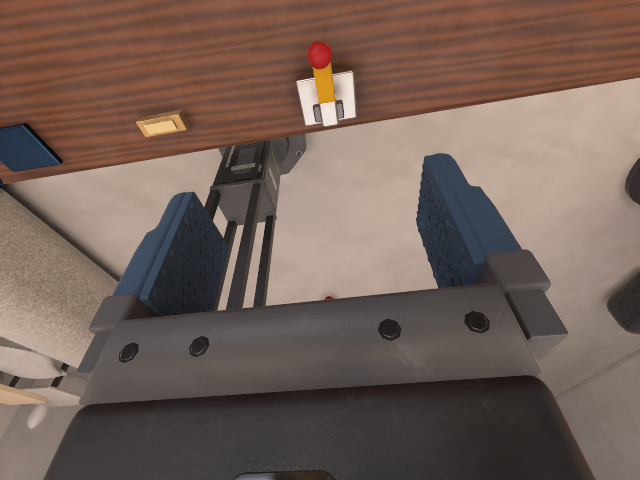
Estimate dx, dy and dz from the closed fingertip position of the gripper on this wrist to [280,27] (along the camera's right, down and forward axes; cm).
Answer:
(-3.9, -21.6, 18.2)

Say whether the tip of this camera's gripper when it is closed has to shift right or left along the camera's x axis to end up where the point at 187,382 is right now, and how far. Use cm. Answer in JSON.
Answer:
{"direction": "left", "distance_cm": 2.5}

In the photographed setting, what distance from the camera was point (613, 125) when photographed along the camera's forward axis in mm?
1246

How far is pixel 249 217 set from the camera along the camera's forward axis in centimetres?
76.6

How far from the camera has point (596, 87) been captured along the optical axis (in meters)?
1.126

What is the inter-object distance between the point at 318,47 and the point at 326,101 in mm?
68

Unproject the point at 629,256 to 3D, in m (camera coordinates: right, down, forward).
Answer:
(2.105, 0.112, 1.955)

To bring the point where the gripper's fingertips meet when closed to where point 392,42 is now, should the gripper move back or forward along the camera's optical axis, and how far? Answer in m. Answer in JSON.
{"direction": "forward", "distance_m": 0.195}

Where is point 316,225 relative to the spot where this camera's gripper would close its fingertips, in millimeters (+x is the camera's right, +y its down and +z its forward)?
(-17, -69, 1533)

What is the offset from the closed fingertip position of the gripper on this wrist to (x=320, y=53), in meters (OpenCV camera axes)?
(0.004, -0.144, 0.114)

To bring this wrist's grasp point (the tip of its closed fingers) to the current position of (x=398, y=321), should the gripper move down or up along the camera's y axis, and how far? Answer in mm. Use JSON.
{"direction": "down", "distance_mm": 32}

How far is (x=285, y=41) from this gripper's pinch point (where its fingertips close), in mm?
285

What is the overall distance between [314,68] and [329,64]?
0.048ft

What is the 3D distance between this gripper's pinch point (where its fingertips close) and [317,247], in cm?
168.1

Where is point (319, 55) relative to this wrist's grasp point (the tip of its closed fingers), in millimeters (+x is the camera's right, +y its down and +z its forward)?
(3, -143, 115)

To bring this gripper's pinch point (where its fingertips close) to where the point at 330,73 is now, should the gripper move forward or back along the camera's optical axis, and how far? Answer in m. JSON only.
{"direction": "forward", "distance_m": 0.150}

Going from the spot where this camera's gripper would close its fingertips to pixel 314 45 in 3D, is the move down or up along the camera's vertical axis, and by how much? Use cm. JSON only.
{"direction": "up", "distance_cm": 15.1}

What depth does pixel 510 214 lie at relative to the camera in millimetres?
1632

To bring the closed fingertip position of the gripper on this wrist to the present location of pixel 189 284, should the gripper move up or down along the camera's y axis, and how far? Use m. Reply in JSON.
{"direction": "down", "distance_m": 0.032}
